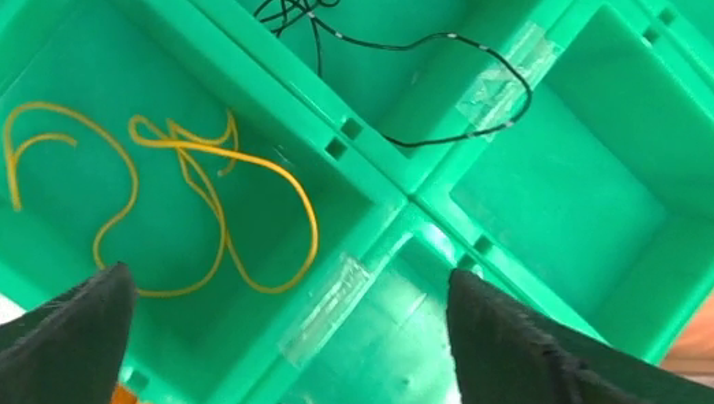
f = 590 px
What's the range from the camera to the spot at [271, 236]? Roughly is fine. Write numbers in words. Two hundred eighty-three millimetres
how far away is the spot at [553, 86] from the camera in this shot
Roughly is fine. Write numbers in words. Three hundred twenty-four millimetres
Taking depth into account, what's the distance between the spot at [542, 44] and the spot at [594, 208]? Roughly is fine. Write numbers in words. One hundred thirty-five millimetres
How far into the scene is the spot at [447, 128], counting from the camera? Roughly is fine. Write numbers in words. Two hundred thirty-two millimetres
